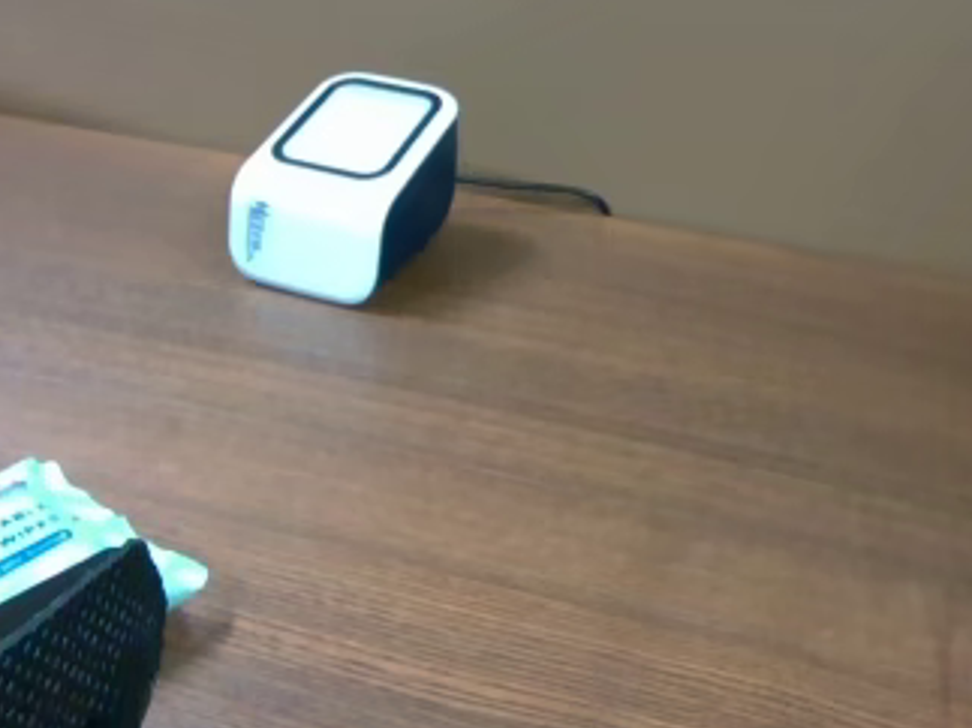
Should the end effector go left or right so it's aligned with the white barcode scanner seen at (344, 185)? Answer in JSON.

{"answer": "left"}

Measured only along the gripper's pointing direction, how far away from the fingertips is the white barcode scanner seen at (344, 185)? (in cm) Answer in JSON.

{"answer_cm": 39.0}

